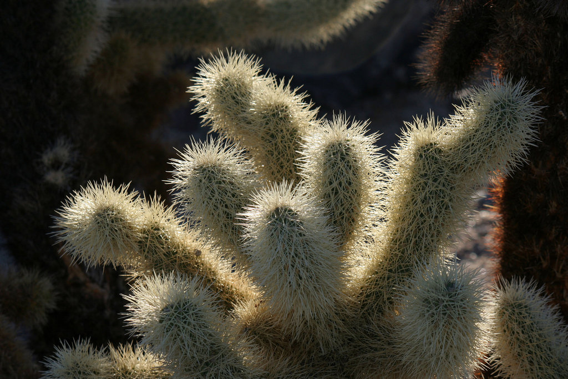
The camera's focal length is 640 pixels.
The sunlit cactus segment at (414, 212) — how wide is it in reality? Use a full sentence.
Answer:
A gripper closing on the sunlit cactus segment at (414, 212) needs an opening of about 5.8 centimeters.
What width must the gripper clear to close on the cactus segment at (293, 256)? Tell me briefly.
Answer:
The cactus segment at (293, 256) is approximately 6.3 centimeters in width.
